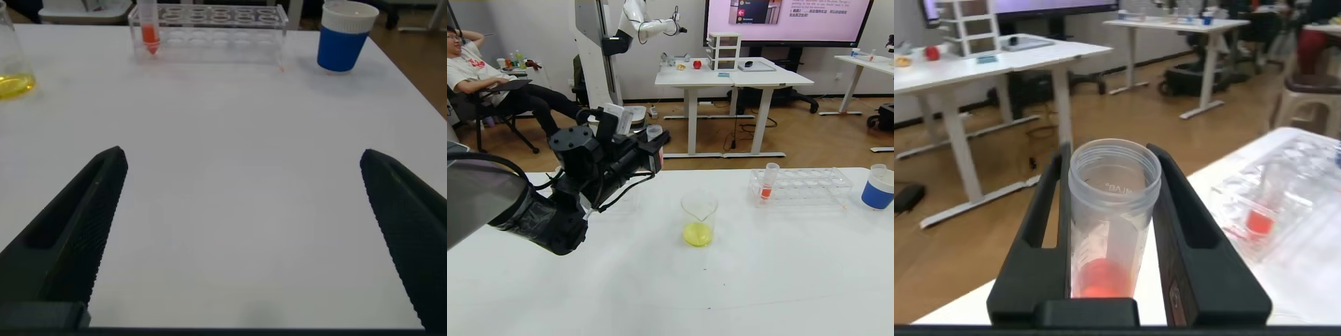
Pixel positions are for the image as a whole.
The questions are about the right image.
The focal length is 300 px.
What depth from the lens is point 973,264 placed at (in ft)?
4.068

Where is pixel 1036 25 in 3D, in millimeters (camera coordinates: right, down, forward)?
(-798, -1390, 2857)

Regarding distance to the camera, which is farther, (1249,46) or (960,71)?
(1249,46)

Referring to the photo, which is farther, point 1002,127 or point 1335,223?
point 1002,127

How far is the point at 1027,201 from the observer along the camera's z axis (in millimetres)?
1628

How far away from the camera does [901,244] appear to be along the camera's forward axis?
1322 mm

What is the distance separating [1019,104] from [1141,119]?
1126 mm

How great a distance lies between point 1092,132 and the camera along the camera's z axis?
2424mm

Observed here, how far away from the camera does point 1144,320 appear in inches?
12.32

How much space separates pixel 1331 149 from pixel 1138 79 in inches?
131.45

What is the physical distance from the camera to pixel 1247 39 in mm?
3429

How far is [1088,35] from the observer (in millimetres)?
3504

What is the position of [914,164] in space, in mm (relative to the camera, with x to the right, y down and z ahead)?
(-1429, -23, 1968)

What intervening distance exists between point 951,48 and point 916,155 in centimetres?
91.3

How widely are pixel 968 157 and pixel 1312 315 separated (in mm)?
1467

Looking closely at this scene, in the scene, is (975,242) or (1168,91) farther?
(1168,91)

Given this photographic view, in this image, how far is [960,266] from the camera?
1.227 m
